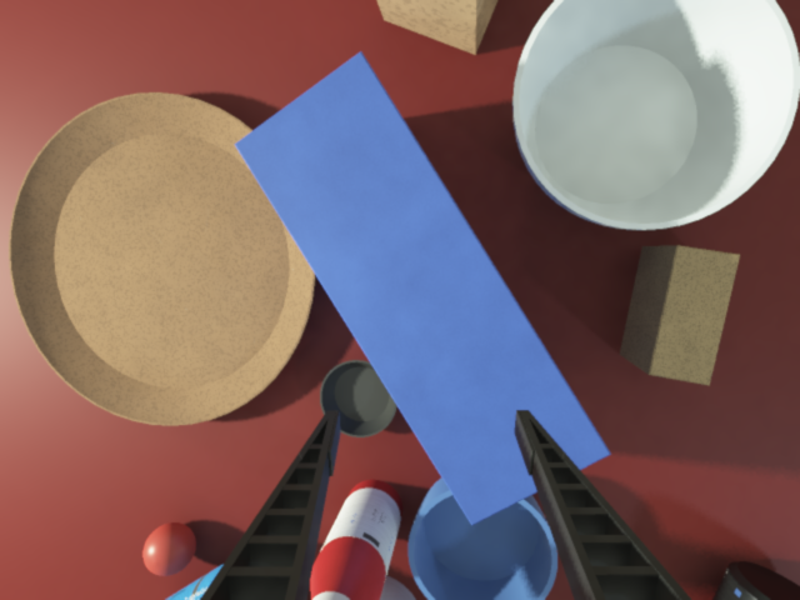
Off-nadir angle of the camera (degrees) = 10 deg
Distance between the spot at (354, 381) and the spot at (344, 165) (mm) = 193 mm
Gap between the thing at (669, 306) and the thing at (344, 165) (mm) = 46 mm
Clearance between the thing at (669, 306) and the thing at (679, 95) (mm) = 13 mm
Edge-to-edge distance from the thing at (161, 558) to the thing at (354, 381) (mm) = 158 mm
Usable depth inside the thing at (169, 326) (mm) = 17 mm
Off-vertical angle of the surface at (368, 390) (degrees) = 90 deg
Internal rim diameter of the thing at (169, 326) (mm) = 256 mm
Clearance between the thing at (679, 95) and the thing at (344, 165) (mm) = 49 mm
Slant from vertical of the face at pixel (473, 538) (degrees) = 90 deg
